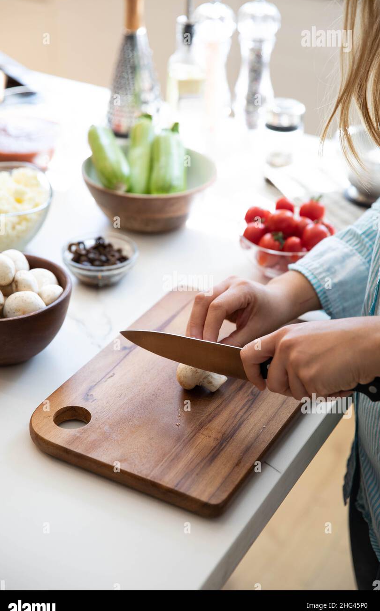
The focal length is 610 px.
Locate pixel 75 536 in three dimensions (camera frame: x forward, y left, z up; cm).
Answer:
(71, 13, -27)

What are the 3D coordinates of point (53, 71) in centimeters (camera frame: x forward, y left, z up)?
(380, 85, 145)

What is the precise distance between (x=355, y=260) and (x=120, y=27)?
2.88m

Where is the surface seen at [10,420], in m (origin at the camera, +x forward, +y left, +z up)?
(0.86, 0.25, -0.16)

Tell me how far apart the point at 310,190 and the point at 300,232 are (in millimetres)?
329

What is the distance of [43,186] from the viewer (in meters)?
1.18

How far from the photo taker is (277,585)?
163 centimetres

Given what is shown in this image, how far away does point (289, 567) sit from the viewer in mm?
1677

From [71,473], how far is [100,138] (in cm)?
79

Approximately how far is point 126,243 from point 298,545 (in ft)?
3.47

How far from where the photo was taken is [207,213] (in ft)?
4.66

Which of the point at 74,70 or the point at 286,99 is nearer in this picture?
the point at 286,99

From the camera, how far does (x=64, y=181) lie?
4.97 ft

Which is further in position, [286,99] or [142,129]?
[286,99]

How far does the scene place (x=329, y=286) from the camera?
1011 millimetres

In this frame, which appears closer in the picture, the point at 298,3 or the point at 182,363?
the point at 182,363

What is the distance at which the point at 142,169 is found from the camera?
134cm

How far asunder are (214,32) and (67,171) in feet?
1.83

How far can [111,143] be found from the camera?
1.34 meters

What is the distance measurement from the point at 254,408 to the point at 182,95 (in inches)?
43.4

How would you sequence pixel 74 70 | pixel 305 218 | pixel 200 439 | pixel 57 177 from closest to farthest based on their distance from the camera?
1. pixel 200 439
2. pixel 305 218
3. pixel 57 177
4. pixel 74 70

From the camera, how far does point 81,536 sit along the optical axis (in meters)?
0.71

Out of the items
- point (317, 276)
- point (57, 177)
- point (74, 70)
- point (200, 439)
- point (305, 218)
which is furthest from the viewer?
point (74, 70)
